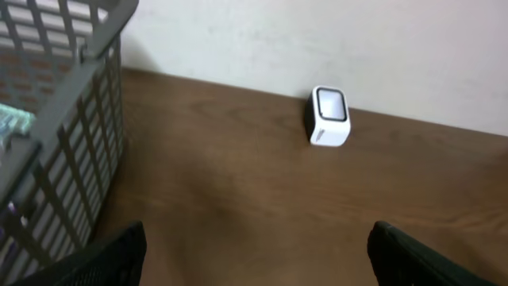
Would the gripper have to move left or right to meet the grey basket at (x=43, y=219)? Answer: That's left.
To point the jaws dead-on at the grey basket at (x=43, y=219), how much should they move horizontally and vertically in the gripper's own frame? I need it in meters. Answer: The gripper should go 0.166 meters left and 0.069 meters down.
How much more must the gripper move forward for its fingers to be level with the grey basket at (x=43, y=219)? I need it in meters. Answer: About 0.081 meters along the axis.
